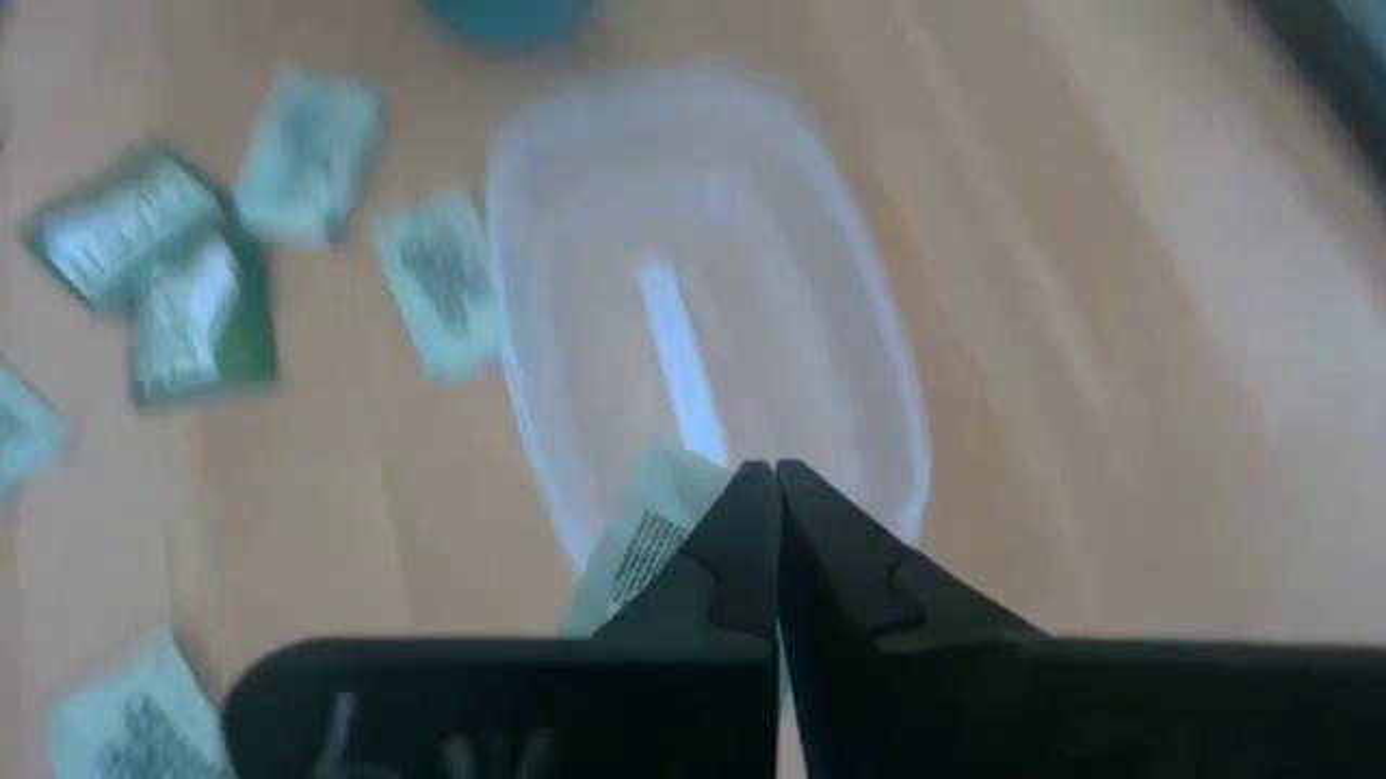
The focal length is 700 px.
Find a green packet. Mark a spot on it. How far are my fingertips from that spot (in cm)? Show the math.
Where the fingertips would meet: at (762, 508), depth ≈ 10.9 cm
Green packet: at (102, 228), depth ≈ 21.5 cm
Ahead = object depth - fingertip depth = 21.5 - 10.9 = 10.6 cm
Right of the fingertips ≈ -19.4 cm
Down from the fingertips ≈ -6.8 cm
Straight-line distance = √(ahead² + right² + down²) = √(10.6² + (-19.4)² + (-6.8)²) = 23.1 cm
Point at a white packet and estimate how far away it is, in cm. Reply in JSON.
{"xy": [133, 728], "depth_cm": 17.3}
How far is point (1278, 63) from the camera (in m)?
0.30
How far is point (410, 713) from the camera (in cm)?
3.3
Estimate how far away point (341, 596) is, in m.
0.19
